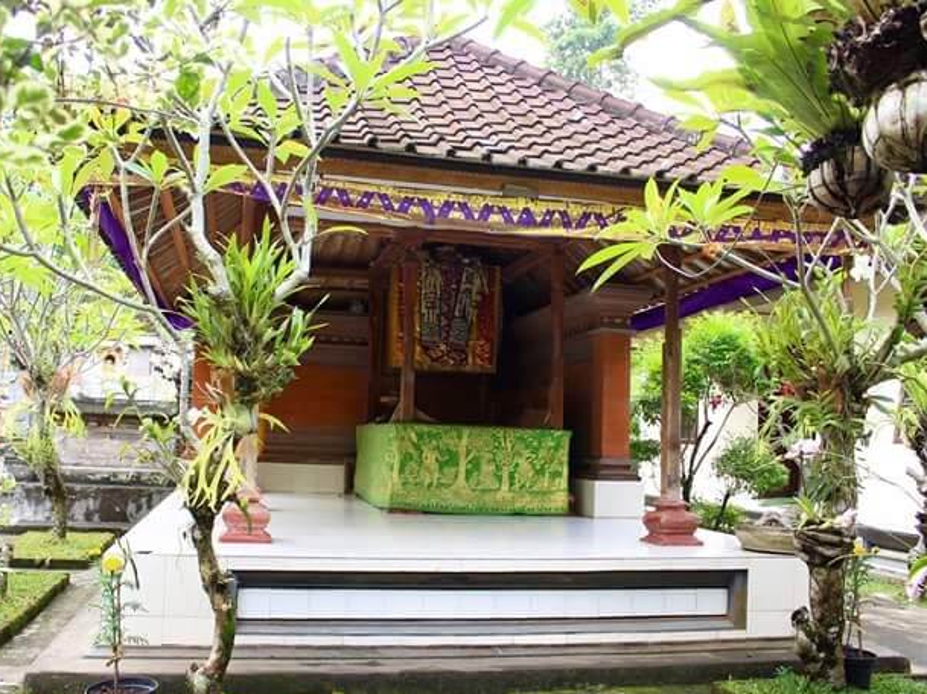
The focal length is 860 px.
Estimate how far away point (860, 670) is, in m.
4.492
